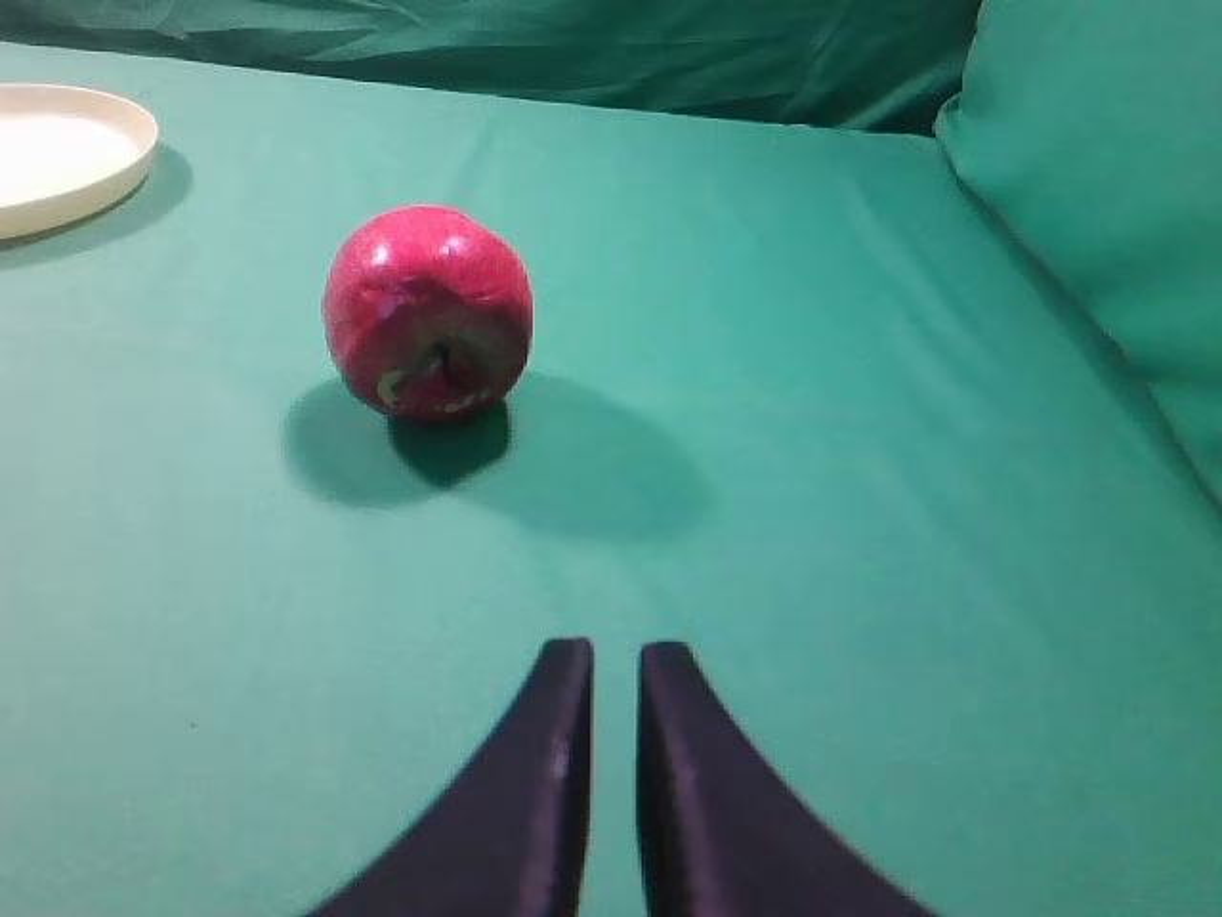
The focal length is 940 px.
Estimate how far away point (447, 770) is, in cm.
25.3
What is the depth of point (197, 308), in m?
0.423
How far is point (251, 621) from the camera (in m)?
0.288
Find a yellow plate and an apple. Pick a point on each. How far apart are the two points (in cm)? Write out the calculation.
Yellow plate: pixel (86, 172), depth ≈ 51.4 cm
Apple: pixel (426, 312), depth ≈ 32.5 cm
Difference in the image plane ≈ 24.1 cm
Depth difference = 51.4 − 32.5 = 18.9 cm
Total distance = √(difference in the image plane² + depth difference²) = √(24.1² + 18.9²) = 30.6 cm
